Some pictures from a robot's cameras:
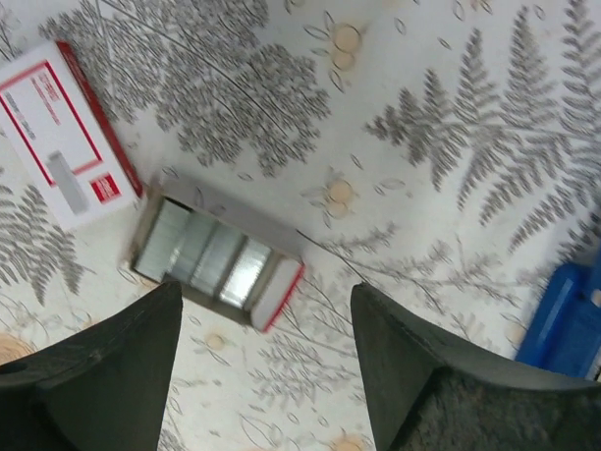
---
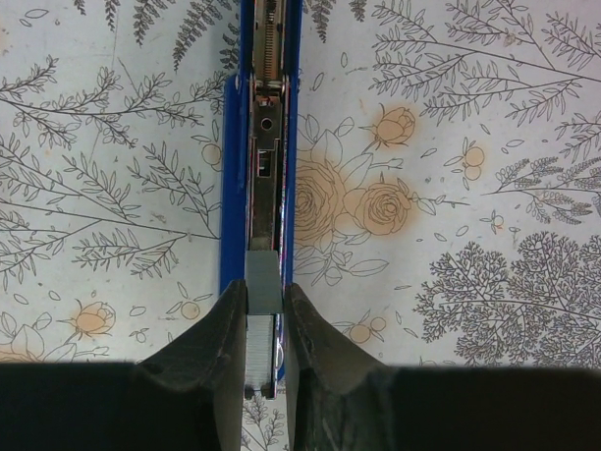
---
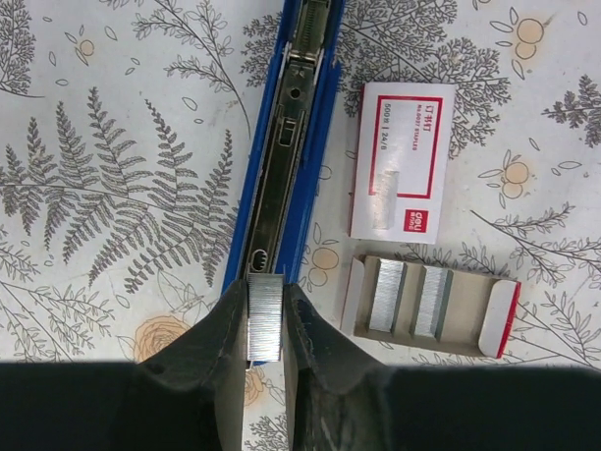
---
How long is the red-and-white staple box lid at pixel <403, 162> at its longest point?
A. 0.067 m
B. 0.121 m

A. 0.067 m

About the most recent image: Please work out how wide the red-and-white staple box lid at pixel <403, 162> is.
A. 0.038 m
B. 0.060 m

A. 0.038 m

